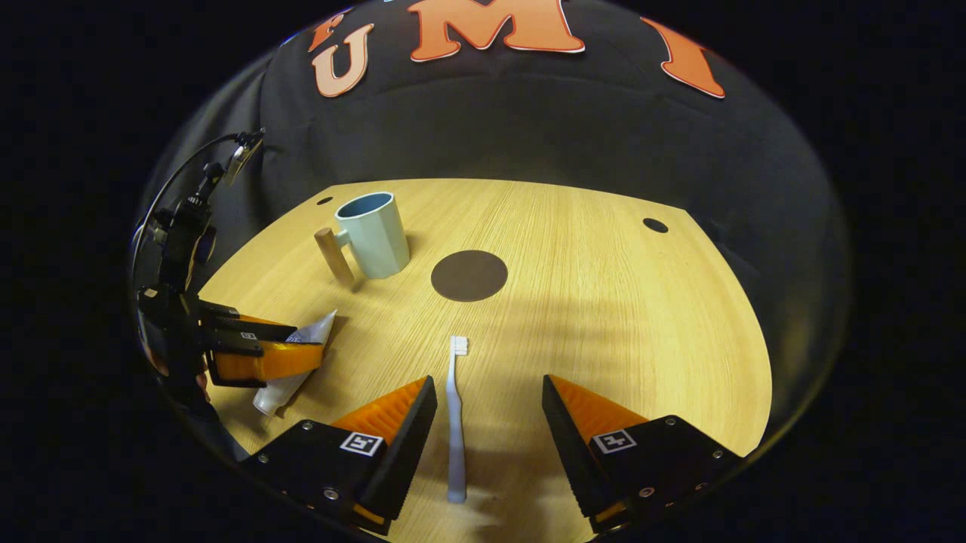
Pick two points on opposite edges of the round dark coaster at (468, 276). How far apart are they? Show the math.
Physical size ≈ 9.0 cm
Opposite edges: (431, 276), (507, 276)
Size in pixels = 507 − 431 = 76 px
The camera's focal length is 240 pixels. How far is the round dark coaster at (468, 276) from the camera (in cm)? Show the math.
Distance from the camera = focal length × physical size ÷ size in pixels = 240 × 9.0 ÷ 76 = 28.4 cm
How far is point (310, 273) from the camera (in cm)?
30.3
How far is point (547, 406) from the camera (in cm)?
12.3
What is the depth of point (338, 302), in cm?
25.6
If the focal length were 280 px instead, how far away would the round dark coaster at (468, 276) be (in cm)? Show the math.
Distance from the camera = focal length × physical size ÷ size in pixels = 280 × 9.0 ÷ 76 = 33.2 cm
